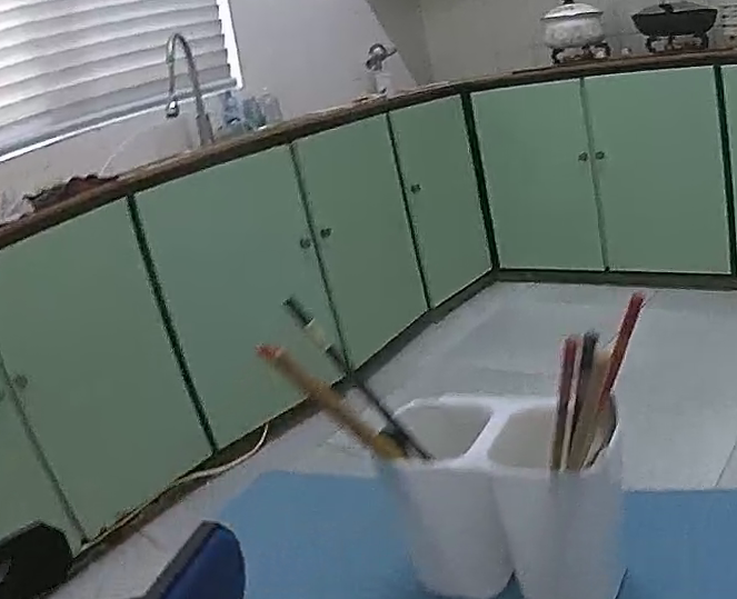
Pixel <172, 482> is at a depth of 1.62 m.
Pixel <667, 96> is at a depth of 1.89 m.
Pixel <46, 88> is at a depth of 1.85 m.
Pixel <731, 176> is at a depth of 1.84 m.
Pixel <38, 252> is at a depth of 1.36 m.
Pixel <608, 159> is at a depth of 2.11 m.
The distance between the lens and pixel <438, 51> is 2.98 m.
